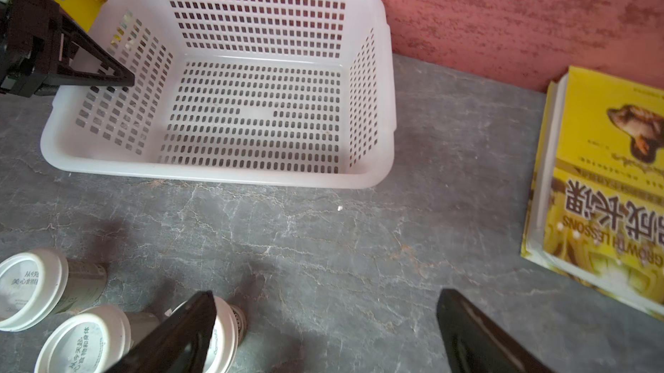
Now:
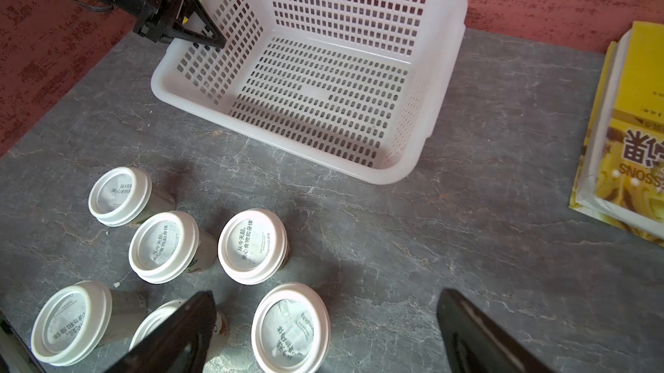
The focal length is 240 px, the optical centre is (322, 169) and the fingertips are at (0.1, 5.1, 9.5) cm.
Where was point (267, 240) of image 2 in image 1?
[215, 337]
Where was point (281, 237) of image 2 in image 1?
[230, 333]
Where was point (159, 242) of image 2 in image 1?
[78, 349]
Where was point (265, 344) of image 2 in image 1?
out of view
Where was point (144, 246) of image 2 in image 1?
[57, 360]
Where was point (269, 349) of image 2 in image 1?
out of view
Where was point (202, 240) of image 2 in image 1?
[138, 332]
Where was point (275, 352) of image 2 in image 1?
out of view
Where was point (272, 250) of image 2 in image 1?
[221, 349]
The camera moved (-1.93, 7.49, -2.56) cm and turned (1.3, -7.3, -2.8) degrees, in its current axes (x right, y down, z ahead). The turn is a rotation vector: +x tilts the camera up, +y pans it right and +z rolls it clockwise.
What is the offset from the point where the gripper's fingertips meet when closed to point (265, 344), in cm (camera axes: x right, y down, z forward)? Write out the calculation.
Same point in image 1: out of view, so can't triangulate
Depth by eye ≈ 21.4 cm
Right of the camera ≈ -5.1 cm
Down from the camera ≈ 14.6 cm
Offset = (right, down, depth) − fingertips = (-5.1, 14.6, 21.4) − (0.1, 5.1, 9.5) = (-5.2, 9.5, 11.9) cm
Between the fingers? no
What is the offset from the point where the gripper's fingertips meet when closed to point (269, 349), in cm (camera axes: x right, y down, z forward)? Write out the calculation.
Same point in image 1: out of view, so can't triangulate
Depth by eye ≈ 21.2 cm
Right of the camera ≈ -4.7 cm
Down from the camera ≈ 14.9 cm
Offset = (right, down, depth) − fingertips = (-4.7, 14.9, 21.2) − (0.1, 5.1, 9.5) = (-4.8, 9.8, 11.7) cm
Between the fingers? no
